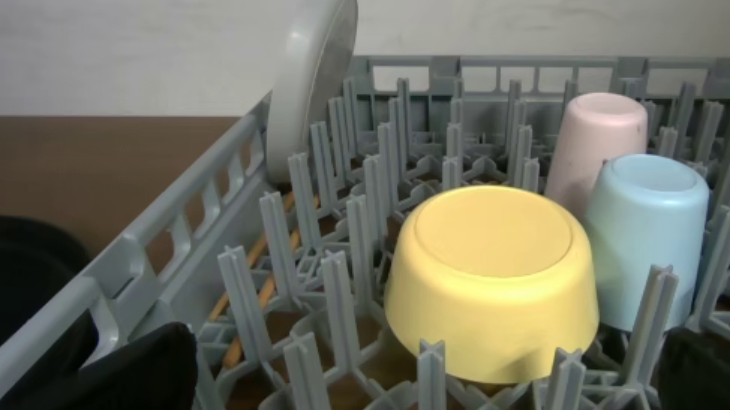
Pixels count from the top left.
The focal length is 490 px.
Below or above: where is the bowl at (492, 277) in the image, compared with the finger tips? Above.
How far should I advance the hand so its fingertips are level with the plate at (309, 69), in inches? 10.5 in.
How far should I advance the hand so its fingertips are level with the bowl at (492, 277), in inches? 4.2 in.
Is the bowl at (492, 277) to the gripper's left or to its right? Right.
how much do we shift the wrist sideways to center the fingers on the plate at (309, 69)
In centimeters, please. Left 8.2 cm.
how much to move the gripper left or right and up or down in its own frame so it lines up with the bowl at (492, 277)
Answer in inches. Right 1.2 in, down 2.5 in.
